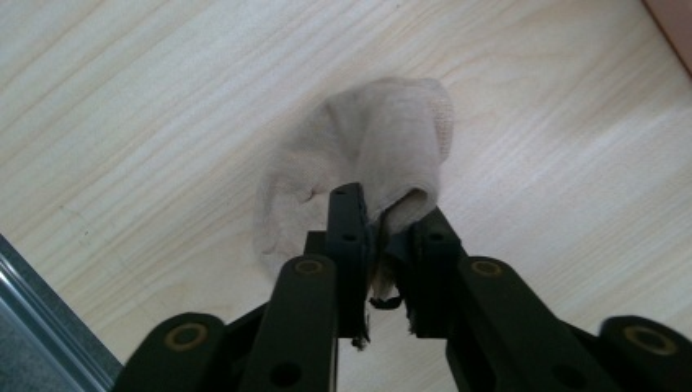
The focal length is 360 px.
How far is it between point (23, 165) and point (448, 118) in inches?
7.25

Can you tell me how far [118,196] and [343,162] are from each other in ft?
0.34

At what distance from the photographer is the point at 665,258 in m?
0.16

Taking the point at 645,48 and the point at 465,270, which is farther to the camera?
the point at 645,48

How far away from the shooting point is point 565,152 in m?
0.15

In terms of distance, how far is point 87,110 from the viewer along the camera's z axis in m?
0.15

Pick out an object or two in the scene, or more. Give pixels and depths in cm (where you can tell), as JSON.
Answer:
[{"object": "sock", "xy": [359, 154]}, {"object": "table", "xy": [123, 105], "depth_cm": 15.1}]

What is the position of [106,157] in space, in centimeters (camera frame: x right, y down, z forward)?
(-10.5, -1.7, 15.4)

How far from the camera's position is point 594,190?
15.8 cm

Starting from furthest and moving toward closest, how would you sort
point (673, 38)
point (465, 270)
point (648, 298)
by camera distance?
1. point (648, 298)
2. point (673, 38)
3. point (465, 270)

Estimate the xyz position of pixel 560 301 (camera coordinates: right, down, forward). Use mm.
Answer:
(101, 49, 165)

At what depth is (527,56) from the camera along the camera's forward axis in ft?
0.49

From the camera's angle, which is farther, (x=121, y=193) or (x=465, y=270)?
(x=121, y=193)

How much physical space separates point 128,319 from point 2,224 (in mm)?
69

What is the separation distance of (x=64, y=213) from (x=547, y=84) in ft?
0.72

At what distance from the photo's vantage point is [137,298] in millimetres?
164

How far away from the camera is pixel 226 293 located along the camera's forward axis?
0.538 ft

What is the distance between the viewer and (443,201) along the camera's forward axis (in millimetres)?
158
